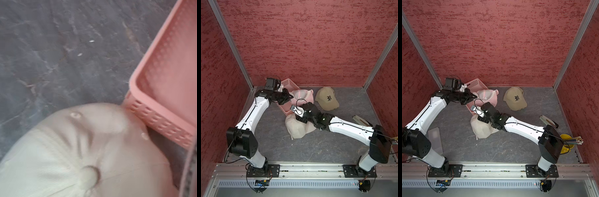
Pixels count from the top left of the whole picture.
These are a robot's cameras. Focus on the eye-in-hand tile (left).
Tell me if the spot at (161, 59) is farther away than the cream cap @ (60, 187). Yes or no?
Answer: yes
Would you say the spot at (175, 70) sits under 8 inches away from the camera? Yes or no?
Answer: no
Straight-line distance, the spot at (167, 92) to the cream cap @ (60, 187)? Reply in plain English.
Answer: About 8.9 inches.
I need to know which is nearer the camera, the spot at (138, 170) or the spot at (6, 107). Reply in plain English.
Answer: Looks like the spot at (138, 170).
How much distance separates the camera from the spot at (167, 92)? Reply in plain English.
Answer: About 13.5 inches from the camera.
